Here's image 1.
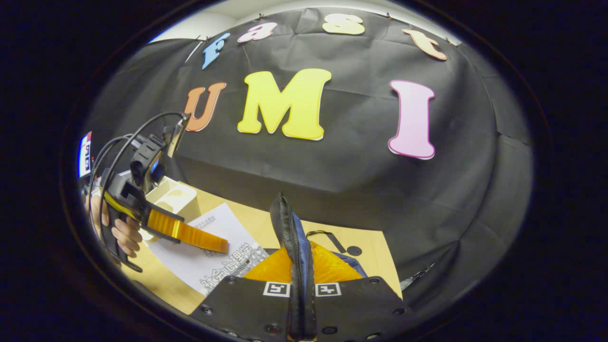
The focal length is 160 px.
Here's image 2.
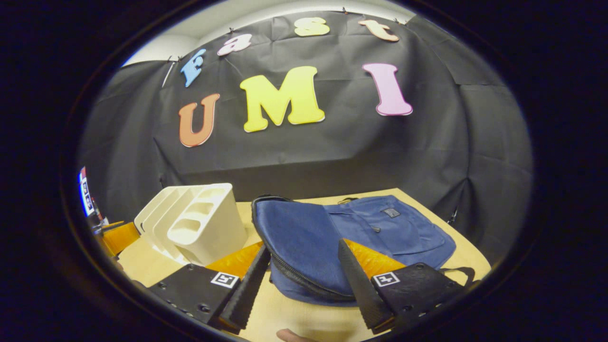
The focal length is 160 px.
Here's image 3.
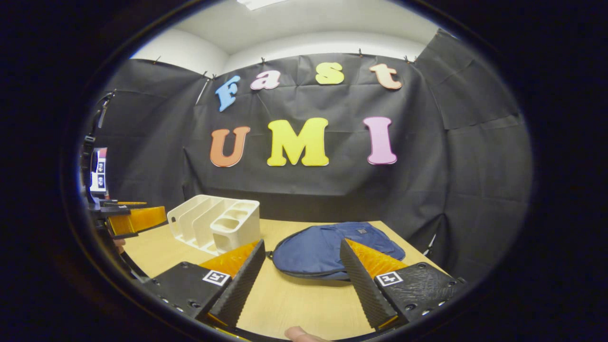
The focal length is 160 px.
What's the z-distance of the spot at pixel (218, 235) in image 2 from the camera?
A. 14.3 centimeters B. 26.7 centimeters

B.

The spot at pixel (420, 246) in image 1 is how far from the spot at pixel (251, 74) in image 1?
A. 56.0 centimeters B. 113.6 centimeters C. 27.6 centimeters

B.

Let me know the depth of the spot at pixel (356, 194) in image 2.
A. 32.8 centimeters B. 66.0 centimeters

B.

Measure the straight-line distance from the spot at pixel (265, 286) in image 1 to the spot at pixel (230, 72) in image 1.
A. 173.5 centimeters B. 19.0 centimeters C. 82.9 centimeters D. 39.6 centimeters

C.

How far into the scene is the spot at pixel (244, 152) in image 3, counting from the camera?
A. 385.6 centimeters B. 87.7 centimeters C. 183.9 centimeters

B.

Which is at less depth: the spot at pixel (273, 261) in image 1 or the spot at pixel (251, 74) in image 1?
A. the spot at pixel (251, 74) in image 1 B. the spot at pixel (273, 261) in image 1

B.

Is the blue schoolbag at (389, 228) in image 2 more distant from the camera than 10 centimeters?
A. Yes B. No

A.

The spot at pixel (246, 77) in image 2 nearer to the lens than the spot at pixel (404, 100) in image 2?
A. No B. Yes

A.

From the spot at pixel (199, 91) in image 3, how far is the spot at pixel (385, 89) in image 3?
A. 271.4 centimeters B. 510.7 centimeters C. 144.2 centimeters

C.

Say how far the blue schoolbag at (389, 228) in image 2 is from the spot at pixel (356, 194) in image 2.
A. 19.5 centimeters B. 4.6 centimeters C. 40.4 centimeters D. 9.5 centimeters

C.

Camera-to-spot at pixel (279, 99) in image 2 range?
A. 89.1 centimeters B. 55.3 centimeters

B.

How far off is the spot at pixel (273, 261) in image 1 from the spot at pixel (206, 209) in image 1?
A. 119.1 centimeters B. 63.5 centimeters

B.

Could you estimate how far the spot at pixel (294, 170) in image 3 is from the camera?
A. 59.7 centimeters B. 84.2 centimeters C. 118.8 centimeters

B.

